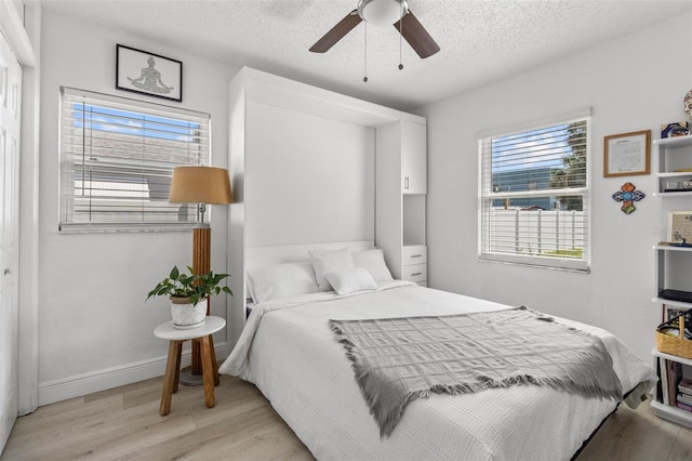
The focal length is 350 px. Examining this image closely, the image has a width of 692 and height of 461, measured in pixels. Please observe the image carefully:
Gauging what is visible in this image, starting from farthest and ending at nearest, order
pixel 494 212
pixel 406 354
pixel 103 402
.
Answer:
pixel 494 212 → pixel 103 402 → pixel 406 354

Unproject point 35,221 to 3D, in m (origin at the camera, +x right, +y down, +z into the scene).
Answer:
(-1.96, -0.06, 2.19)

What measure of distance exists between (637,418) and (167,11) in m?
3.99

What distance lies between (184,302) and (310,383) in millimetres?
1003

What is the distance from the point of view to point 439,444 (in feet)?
3.97

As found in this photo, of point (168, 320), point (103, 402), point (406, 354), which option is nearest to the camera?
point (406, 354)

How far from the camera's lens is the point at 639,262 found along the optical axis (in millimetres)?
2506

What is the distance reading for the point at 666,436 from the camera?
6.52 ft

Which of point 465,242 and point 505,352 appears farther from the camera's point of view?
point 465,242

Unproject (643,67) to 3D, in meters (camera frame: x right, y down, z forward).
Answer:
(2.11, -1.15, 2.46)

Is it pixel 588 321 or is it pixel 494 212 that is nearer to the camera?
pixel 588 321

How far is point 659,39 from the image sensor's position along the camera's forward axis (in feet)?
7.83

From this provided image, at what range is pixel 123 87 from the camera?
2.57 m

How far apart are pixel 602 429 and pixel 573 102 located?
237 cm

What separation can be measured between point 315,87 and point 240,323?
85.6 inches

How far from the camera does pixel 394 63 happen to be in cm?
299

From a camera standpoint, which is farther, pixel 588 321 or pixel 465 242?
pixel 465 242

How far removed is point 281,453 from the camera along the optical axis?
6.03 feet

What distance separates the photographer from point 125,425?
81.7 inches

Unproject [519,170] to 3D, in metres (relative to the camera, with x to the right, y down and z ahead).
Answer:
(1.63, -0.57, 3.27)

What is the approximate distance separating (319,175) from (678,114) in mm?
2803

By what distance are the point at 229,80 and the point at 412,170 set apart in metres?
2.03

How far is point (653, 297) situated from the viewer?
2350 millimetres
